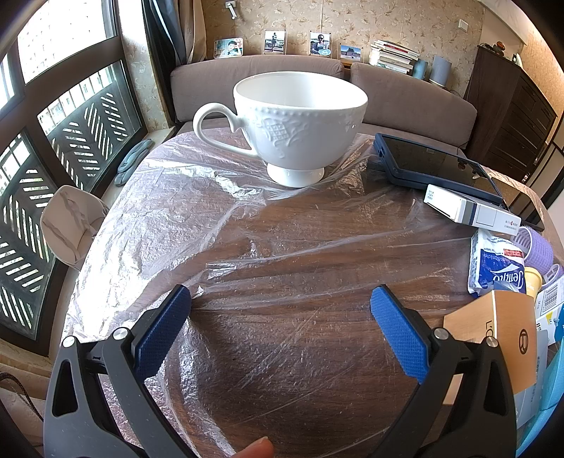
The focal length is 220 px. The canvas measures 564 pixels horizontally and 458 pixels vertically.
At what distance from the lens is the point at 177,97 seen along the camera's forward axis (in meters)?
0.93

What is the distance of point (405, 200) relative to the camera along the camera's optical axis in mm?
152

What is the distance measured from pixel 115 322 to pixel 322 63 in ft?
3.83

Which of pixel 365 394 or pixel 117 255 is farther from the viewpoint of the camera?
pixel 117 255

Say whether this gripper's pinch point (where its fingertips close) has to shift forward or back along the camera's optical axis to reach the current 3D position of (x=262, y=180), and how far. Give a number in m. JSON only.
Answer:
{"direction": "forward", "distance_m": 0.036}

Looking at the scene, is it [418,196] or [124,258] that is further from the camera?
[418,196]

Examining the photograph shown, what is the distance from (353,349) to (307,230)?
0.08m

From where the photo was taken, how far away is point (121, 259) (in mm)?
127

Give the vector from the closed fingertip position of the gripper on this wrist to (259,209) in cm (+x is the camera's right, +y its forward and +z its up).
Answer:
(-1.3, 1.8, 5.0)

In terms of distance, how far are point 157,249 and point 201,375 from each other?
0.288 feet

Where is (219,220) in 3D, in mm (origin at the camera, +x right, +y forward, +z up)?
(-41, 144, 8)

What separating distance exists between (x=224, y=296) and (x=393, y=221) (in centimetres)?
12.3

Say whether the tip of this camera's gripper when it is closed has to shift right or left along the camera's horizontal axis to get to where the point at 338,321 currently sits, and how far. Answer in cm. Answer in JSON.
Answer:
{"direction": "right", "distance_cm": 3.1}

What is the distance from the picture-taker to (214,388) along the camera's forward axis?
0.268 feet

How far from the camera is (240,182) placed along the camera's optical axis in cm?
16.7

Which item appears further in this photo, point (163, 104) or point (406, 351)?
point (163, 104)

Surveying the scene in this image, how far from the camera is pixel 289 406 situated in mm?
76

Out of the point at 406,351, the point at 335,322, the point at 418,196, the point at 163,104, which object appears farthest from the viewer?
the point at 163,104

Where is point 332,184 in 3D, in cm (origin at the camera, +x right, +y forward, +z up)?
(4.2, 16.2, 3.7)

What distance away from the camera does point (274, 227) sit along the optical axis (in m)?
0.14

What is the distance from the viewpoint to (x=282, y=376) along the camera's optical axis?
86 mm

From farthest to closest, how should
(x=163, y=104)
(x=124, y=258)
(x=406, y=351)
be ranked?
(x=163, y=104)
(x=124, y=258)
(x=406, y=351)

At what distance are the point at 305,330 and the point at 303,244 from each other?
0.05 m

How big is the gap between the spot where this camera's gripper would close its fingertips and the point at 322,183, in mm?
86

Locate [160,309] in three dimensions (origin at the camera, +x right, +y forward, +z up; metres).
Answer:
(-0.055, 0.084, -0.036)

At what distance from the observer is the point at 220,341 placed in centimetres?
9.7
